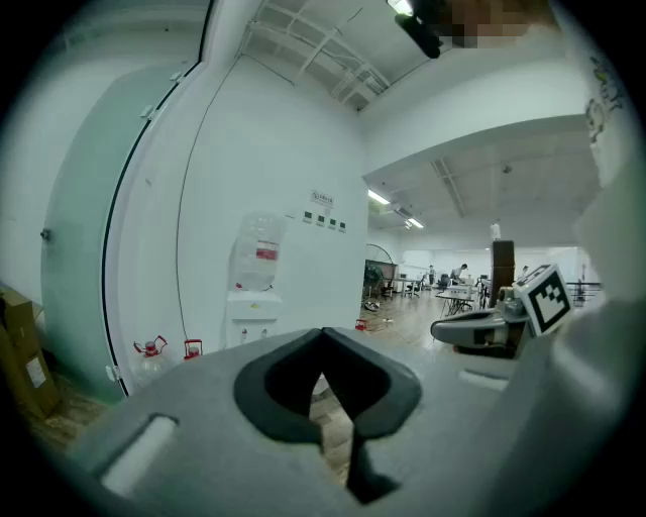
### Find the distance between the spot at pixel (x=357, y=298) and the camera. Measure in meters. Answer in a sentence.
The spot at pixel (x=357, y=298) is at a depth of 1.600 m.

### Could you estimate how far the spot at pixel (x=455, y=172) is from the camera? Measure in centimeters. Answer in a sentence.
The depth of the spot at pixel (x=455, y=172) is 239.2 cm.

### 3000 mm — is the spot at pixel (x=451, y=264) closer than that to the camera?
no

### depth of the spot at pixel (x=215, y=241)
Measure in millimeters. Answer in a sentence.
The distance from the camera to the spot at pixel (x=215, y=241) is 836 mm.

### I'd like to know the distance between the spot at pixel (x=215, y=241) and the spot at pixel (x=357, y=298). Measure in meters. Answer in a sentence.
The straight-line distance between the spot at pixel (x=215, y=241) and the spot at pixel (x=357, y=298) is 1.408 m.

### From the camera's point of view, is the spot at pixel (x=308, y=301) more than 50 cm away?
yes

